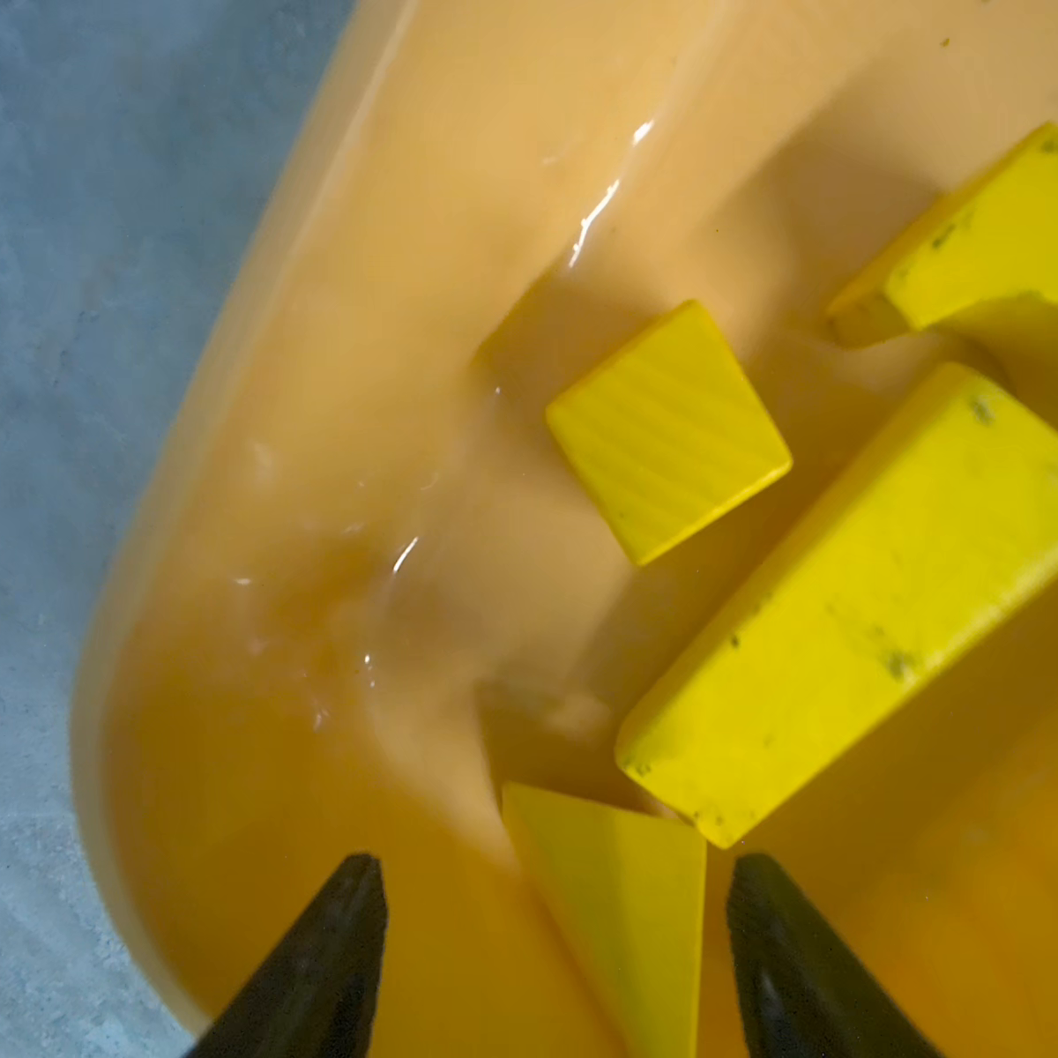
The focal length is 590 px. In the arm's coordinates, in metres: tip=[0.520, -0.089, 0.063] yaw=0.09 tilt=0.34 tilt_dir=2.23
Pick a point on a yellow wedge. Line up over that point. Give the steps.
Yellow wedge: at (622, 926)
Where the gripper would land: (592, 731)
Offset right in the picture ≈ 0.010 m
Offset up in the picture ≈ -0.022 m
Picture right, in the arm's axes = (cos(yaw), sin(yaw)) = (cos(0.09), sin(0.09)) = (0.996, 0.090)
Picture up, in the arm's axes = (-sin(yaw), cos(yaw)) = (-0.090, 0.996)
Move = offset right · picture right + offset up · picture up = 0.010 · (0.996, 0.090) + (-0.022) · (-0.090, 0.996) = (0.012, -0.021) m
New position = tip + move = (0.520, -0.089) + (0.012, -0.021) = (0.532, -0.110) m
Distance to move = √(0.012² + (-0.021)²) = 0.024 m
Lined up before moving (within 0.02 m)? 0.024 ≥ 0.02, so no
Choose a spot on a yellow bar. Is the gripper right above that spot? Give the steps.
Yellow bar: at (864, 595)
Where the gripper would land: (592, 731)
Offset right in the picture ≈ 0.050 m
Offset up in the picture ≈ 0.039 m
Picture right, in the arm's axes = (cos(yaw), sin(yaw)) = (cos(0.09), sin(0.09)) = (0.996, 0.090)
Picture up, in the arm's axes = (-sin(yaw), cos(yaw)) = (-0.090, 0.996)
Move = offset right · picture right + offset up · picture up = 0.050 · (0.996, 0.090) + 0.039 · (-0.090, 0.996) = (0.046, 0.043) m
New position = tip + move = (0.520, -0.089) + (0.046, 0.043) = (0.566, -0.046) m
Distance to move = √(0.046² + 0.043²) = 0.063 m
Lined up (within 0.02 m)? 0.063 ≥ 0.02, so no
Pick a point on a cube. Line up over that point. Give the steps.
Cube: at (667, 429)
Where the gripper would land: (592, 731)
Offset right in the picture ≈ 0.016 m
Offset up in the picture ≈ 0.065 m
Picture right, in the arm's axes = (cos(yaw), sin(yaw)) = (cos(0.09), sin(0.09)) = (0.996, 0.090)
Picture up, in the arm's axes = (-sin(yaw), cos(yaw)) = (-0.090, 0.996)
Move = offset right · picture right + offset up · picture up = 0.016 · (0.996, 0.090) + 0.065 · (-0.090, 0.996) = (0.010, 0.066) m
New position = tip + move = (0.520, -0.089) + (0.010, 0.066) = (0.530, -0.023) m
Distance to move = √(0.010² + 0.066²) = 0.067 m
Lined up before moving (within 0.02 m)? 0.067 ≥ 0.02, so no
